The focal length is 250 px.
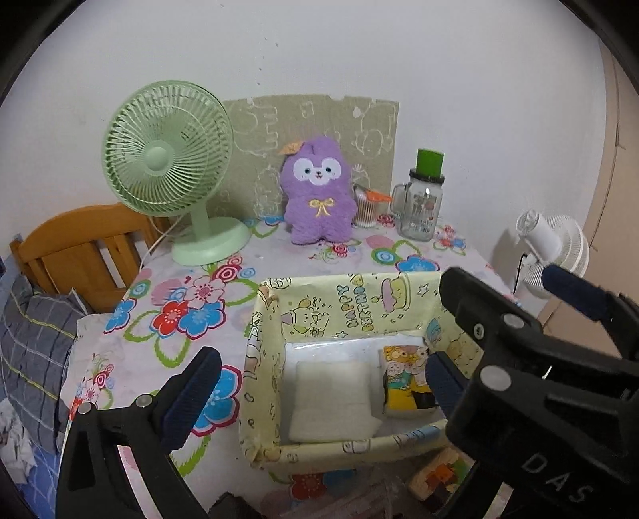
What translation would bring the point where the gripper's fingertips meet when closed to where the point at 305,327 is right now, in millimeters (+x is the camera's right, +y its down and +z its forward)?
(-17, 15, 122)

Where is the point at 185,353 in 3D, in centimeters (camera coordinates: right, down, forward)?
(-17.0, 9.2, 26.3)

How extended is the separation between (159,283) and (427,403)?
0.437 meters

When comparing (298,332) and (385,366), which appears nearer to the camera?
(385,366)

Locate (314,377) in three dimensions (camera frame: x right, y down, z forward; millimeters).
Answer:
(-8, 92, 219)

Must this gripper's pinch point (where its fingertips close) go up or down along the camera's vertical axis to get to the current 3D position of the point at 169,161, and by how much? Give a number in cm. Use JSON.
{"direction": "up", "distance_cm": 19.3}

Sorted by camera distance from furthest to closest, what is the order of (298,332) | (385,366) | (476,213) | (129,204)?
1. (476,213)
2. (129,204)
3. (298,332)
4. (385,366)

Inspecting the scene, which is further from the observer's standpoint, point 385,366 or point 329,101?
point 329,101

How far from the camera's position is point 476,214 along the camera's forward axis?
0.615m

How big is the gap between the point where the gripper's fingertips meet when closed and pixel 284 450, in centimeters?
6.5

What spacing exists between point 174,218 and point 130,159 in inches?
11.90

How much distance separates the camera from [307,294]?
0.229m

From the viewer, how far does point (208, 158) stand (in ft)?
0.943

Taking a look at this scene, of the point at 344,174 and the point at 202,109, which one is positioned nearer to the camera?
the point at 202,109

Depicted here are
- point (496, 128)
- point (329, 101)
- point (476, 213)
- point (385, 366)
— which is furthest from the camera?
point (476, 213)

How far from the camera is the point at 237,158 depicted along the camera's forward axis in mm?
471

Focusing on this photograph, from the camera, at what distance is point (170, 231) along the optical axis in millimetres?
514

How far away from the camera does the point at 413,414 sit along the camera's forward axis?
18.9 cm

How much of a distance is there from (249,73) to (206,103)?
22.1cm

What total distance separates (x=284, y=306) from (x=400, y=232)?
349mm

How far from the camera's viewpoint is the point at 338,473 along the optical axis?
166 mm

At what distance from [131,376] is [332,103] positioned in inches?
23.25

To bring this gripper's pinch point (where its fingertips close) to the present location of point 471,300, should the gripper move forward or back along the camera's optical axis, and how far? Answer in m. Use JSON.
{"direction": "back", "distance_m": 0.054}

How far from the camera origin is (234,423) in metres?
0.201

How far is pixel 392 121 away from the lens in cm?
45.0

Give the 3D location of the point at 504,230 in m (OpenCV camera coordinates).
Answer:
(0.622, -0.166, 0.658)

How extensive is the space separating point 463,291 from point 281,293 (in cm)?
16.9
